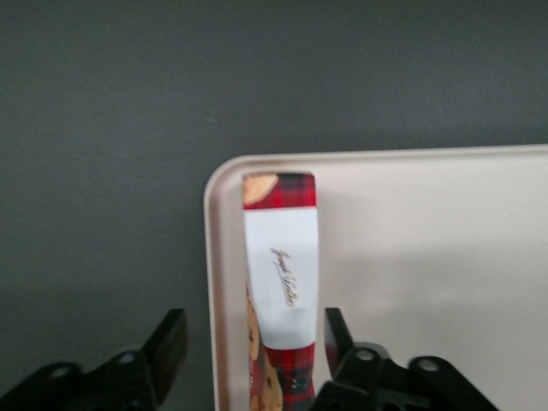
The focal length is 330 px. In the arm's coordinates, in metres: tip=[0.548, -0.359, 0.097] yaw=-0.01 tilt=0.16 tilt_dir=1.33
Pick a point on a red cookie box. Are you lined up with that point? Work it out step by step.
Red cookie box: at (281, 256)
Spot straight below the gripper: (251, 316)
Gap right in the picture: about 0.015 m
Gap up in the picture: about 0.030 m
Picture right, in the arm's axes = (cos(yaw), sin(yaw)) = (cos(-0.01), sin(-0.01)) = (1.000, -0.010)
Picture up, in the arm's axes = (-sin(yaw), cos(yaw)) = (0.010, 1.000)
Move = gap right * picture right + gap up * picture up = 0.015 * (1.000, -0.010) + 0.030 * (0.010, 1.000) = (0.015, 0.030) m
Target = tip + move = (0.548, -0.359) + (0.015, 0.030) = (0.563, -0.329) m
Distance to move = sqrt(0.015^2 + 0.030^2) = 0.034 m
Lined up (within 0.02 m)? 0.034 >= 0.02, so no
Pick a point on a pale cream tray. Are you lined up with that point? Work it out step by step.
Pale cream tray: at (428, 256)
Spot straight below the gripper: (251, 316)
Gap right in the picture: about 0.129 m
Gap up in the picture: about 0.016 m
Picture right, in the arm's axes = (cos(yaw), sin(yaw)) = (cos(-0.01), sin(-0.01)) = (1.000, -0.010)
Picture up, in the arm's axes = (-sin(yaw), cos(yaw)) = (0.010, 1.000)
Move = gap right * picture right + gap up * picture up = 0.129 * (1.000, -0.010) + 0.016 * (0.010, 1.000) = (0.129, 0.015) m
Target = tip + move = (0.548, -0.359) + (0.129, 0.015) = (0.677, -0.344) m
Distance to move = sqrt(0.129^2 + 0.015^2) = 0.130 m
Lined up (within 0.02 m)? 0.130 >= 0.02, so no
